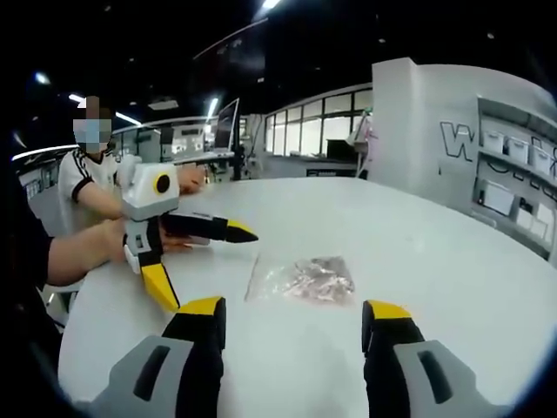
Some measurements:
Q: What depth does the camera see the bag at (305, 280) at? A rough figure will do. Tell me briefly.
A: Somewhere near 0.22 m.
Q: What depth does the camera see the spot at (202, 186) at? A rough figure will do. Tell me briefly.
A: Somewhere near 0.70 m.
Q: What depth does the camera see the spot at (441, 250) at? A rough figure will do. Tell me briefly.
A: Somewhere near 0.29 m.
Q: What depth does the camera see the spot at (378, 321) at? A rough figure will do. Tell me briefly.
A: Somewhere near 0.08 m.
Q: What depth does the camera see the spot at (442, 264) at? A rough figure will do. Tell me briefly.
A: Somewhere near 0.24 m.
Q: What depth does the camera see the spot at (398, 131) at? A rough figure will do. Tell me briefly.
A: Somewhere near 2.08 m.
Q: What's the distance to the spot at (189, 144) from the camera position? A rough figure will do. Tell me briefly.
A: Somewhere near 4.67 m.
